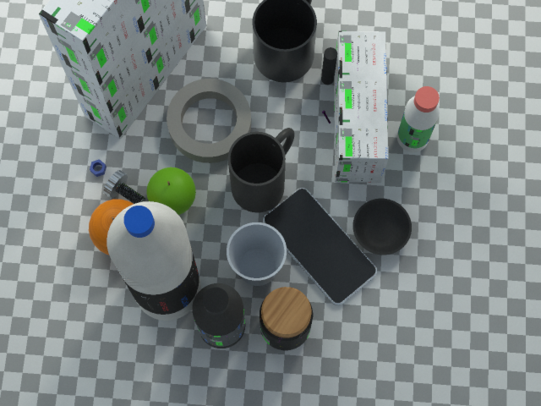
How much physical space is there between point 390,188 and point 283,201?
14.6 centimetres

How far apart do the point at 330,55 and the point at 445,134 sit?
0.195 m

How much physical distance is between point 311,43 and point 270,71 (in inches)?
3.11

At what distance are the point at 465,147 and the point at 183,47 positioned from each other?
1.348ft

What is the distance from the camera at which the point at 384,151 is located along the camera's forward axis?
4.296ft

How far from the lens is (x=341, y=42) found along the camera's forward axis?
4.446 ft

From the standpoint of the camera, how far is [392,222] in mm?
1376

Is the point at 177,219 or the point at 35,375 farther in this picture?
the point at 35,375

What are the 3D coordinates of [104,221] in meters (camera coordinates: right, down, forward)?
(-0.210, 0.023, 1.311)

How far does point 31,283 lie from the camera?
1356 mm

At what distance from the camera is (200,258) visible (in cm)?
136.6

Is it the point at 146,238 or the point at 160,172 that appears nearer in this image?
the point at 146,238

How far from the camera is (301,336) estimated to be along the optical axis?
4.128ft

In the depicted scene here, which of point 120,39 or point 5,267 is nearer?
point 120,39

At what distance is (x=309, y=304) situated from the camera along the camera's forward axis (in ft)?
4.104

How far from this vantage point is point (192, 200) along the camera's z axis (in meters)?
1.352

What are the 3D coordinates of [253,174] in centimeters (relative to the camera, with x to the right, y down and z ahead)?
(-2.3, -3.8, 139.6)
